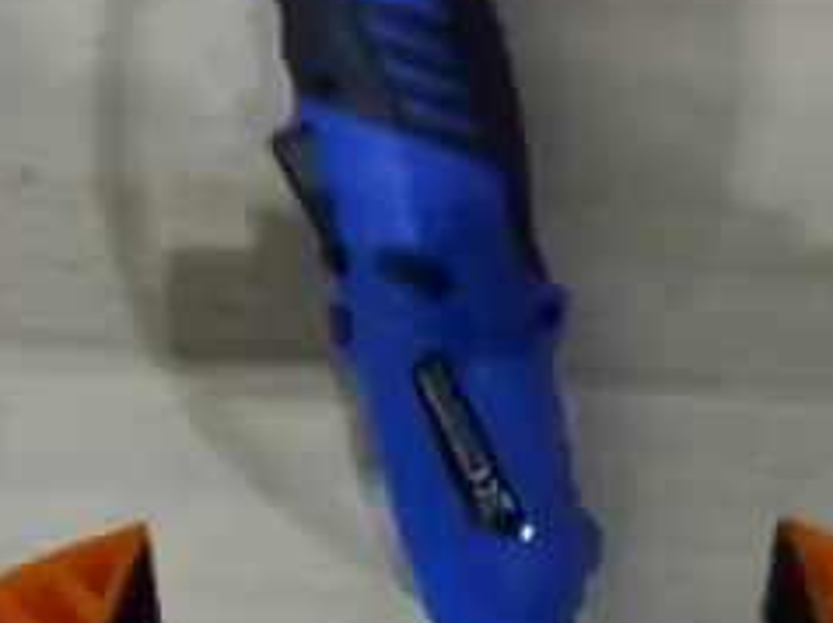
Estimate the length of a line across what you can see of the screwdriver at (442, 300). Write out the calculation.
Real size ≈ 5.1 cm
Edge pixels: (333, 325), (548, 277)
Apparent size = √((548 − 333)² + (325 − 277)²) = 220 px
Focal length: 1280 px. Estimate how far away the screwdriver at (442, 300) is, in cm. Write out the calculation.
Depth = focal length × real size ÷ apparent size = 1280 × 5.1 ÷ 220 = 29.7 cm
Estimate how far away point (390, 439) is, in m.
0.30
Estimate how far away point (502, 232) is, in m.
0.28
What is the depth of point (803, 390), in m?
0.34
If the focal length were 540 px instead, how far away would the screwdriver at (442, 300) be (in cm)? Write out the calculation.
Depth = focal length × real size ÷ apparent size = 540 × 5.1 ÷ 220 = 12.5 cm
